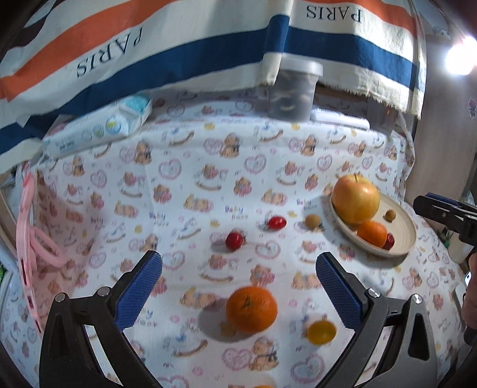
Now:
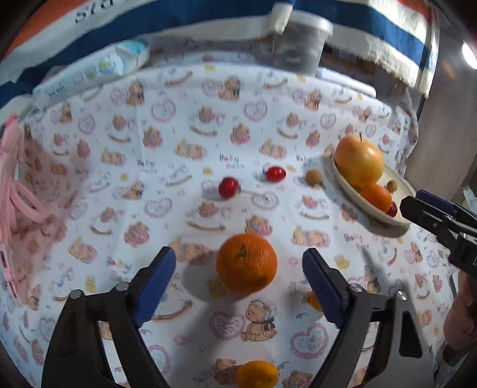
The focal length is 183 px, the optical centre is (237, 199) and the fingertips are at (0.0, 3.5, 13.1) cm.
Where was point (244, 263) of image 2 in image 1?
[248, 311]
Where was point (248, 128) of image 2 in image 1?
[250, 180]
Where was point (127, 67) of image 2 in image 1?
[132, 127]
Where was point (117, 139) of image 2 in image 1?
[129, 194]
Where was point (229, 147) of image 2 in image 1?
[233, 199]
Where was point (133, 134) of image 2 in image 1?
[144, 190]
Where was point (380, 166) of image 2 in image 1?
[375, 202]
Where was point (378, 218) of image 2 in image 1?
[375, 253]
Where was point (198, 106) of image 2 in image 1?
[202, 164]
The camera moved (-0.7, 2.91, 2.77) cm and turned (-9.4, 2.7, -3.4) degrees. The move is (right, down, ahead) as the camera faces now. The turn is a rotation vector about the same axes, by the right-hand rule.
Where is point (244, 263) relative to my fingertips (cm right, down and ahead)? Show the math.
Same point in image 1: (248, 311)
Lens distortion: significant, but it mostly cancels in the depth
Corrected for the turn = (248, 311) rotated by (9.4, -2.7, 3.4) degrees = (234, 273)
Shift in x = 234 − 244 = -10 px
Pixels from centre = 234 − 237 = -3 px
Depth = (focal length × move right − pixels from centre × move ahead) / shift = (183 × (-0.7) − (-3) × 2.77) / (-10) = (-128.1 − (-8.31)) / (-10) = -119.79 / (-10) = 12.0 cm
Right of the camera ≈ 0.5 cm
Down from the camera ≈ 4.4 cm
Offset = (right, down, depth) − fingertips = (0.5, 4.4, 12.0) − (0.0, 3.5, 13.1) = (0.5, 0.9, -1.1) cm
Between the fingers? yes
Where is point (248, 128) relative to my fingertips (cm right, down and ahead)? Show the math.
Same point in image 1: (250, 180)
Lens distortion: too large to triangulate
Depth by eye ≈ 26.1 cm
Right of the camera ≈ 1.7 cm
Down from the camera ≈ -10.6 cm
Offset = (right, down, depth) − fingertips = (1.7, -10.6, 26.1) − (0.0, 3.5, 13.1) = (1.7, -14.1, 13.0) cm
Between the fingers? no
